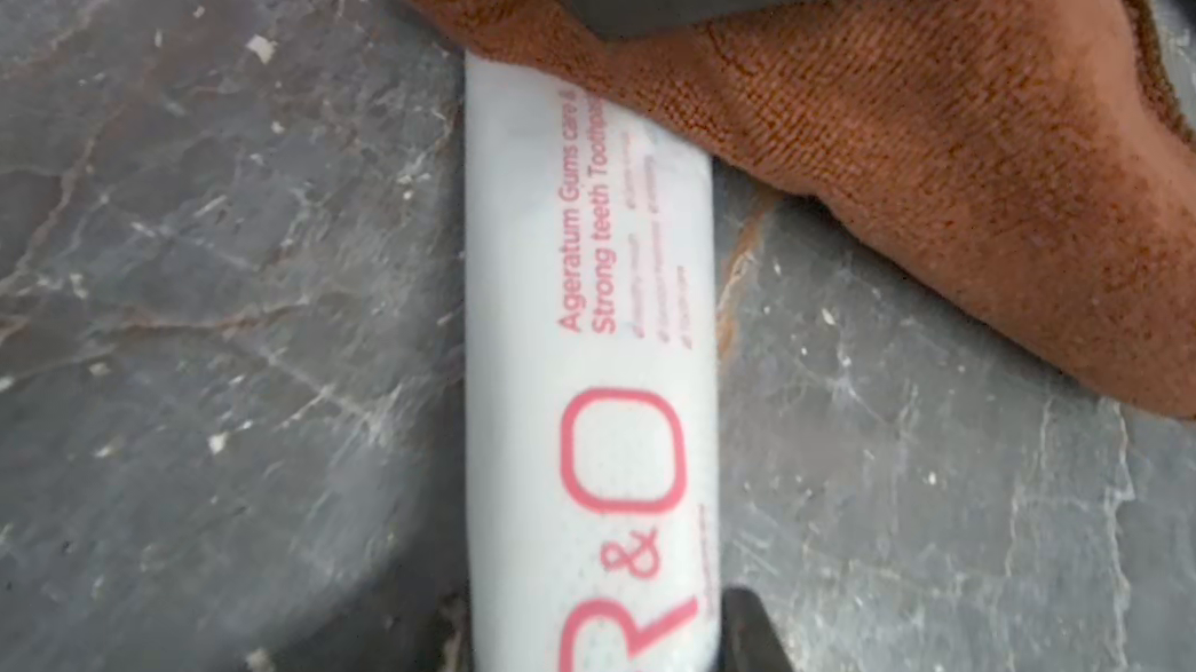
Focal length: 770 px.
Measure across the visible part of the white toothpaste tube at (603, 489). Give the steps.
True size ≈ 3.1 cm
Opposite edges: (467, 489), (718, 489)
Apparent size = 718 − 467 = 251 px
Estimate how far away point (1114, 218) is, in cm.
11.8
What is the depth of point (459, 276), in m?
0.120
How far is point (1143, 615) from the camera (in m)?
0.136
